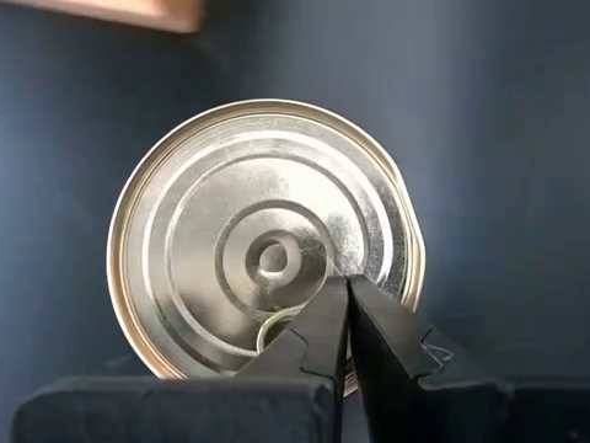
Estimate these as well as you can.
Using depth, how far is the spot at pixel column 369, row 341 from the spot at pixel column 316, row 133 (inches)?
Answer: 2.7 inches
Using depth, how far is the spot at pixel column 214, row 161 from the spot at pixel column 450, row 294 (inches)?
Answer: 3.5 inches
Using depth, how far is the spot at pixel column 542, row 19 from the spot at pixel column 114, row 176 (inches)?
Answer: 6.3 inches
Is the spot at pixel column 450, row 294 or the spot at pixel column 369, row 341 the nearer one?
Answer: the spot at pixel column 369, row 341
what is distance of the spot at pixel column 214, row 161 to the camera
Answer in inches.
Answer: 4.9 inches
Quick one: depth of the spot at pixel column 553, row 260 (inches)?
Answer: 5.2 inches
